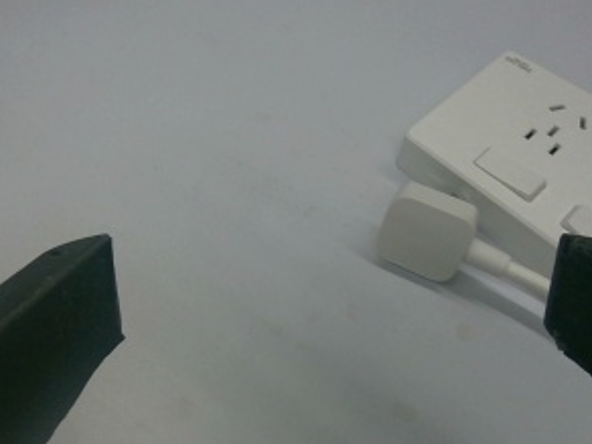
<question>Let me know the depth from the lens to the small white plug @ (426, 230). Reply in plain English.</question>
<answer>I'd estimate 7.2 in.</answer>
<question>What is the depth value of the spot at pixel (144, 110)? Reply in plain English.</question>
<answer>Estimated at 10.3 in.</answer>
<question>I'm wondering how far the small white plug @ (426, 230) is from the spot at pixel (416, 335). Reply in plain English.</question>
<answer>roughly 1.8 in</answer>
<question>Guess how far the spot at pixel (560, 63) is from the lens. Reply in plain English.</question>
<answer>That's 10.4 in.</answer>
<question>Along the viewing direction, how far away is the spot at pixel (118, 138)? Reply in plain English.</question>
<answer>Roughly 9.9 in.</answer>
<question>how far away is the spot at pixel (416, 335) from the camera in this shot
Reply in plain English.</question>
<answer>Close to 7.5 in.</answer>
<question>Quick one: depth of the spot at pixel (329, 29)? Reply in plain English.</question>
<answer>Around 11.4 in.</answer>
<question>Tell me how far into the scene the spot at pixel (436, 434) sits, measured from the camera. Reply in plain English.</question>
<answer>It's about 6.7 in away.</answer>
